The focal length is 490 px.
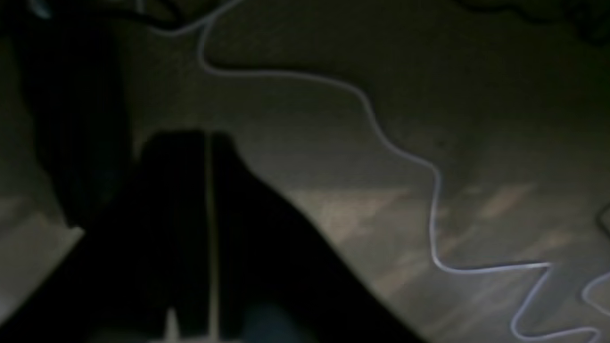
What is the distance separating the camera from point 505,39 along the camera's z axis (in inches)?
24.51

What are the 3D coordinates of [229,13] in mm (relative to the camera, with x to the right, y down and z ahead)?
(-82, -166, 524)

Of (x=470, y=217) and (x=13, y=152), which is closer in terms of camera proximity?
(x=13, y=152)

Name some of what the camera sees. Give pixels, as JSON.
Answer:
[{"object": "white cable", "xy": [400, 153]}]

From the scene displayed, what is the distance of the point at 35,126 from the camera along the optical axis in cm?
53.3

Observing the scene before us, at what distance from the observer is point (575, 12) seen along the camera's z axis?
2.050 ft

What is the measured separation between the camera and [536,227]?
31.47 inches

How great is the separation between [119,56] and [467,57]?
1.307ft

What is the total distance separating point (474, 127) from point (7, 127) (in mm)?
579

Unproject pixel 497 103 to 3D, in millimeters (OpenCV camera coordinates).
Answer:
(228, -81, 667)

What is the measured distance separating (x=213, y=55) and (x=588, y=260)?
683 mm

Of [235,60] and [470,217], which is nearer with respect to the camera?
[235,60]

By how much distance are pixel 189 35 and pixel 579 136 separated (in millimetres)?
525

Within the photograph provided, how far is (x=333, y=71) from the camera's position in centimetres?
59.0

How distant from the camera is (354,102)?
61.8 centimetres

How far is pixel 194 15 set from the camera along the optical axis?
516 millimetres

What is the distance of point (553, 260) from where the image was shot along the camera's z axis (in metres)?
0.85
